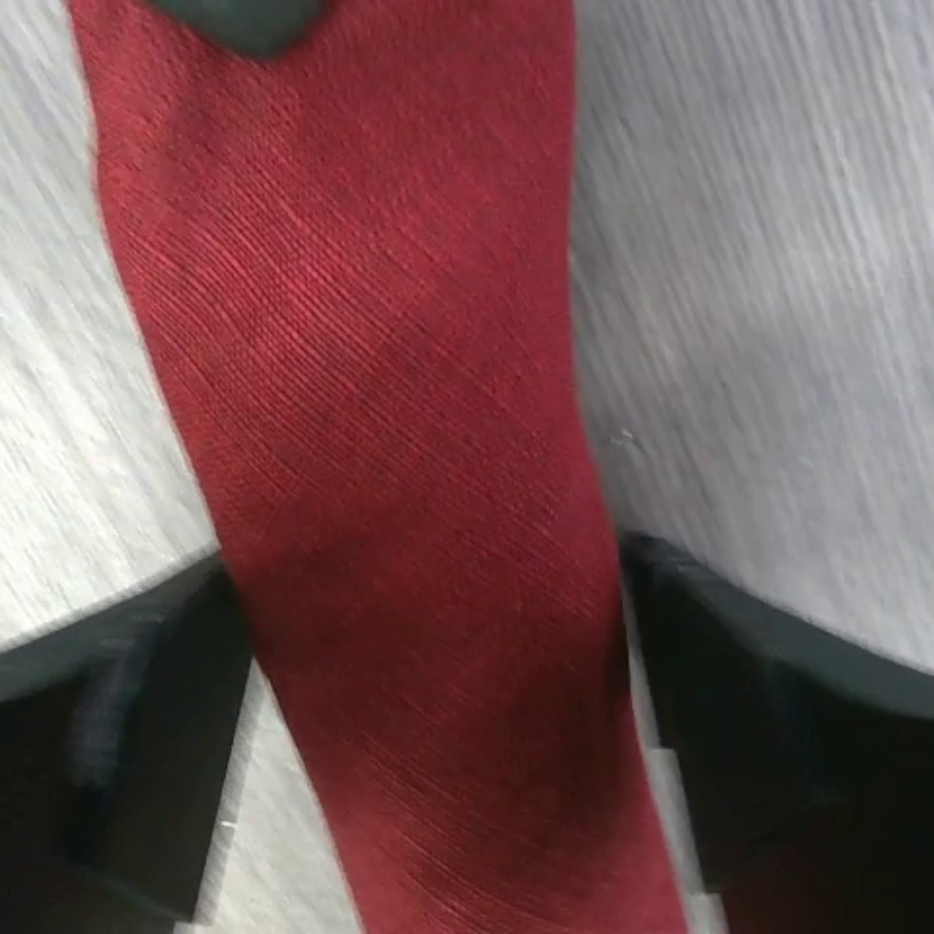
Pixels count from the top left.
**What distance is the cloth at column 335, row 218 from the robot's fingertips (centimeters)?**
7.3 cm

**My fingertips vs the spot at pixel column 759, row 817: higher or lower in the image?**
higher

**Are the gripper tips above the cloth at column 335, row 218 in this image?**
no

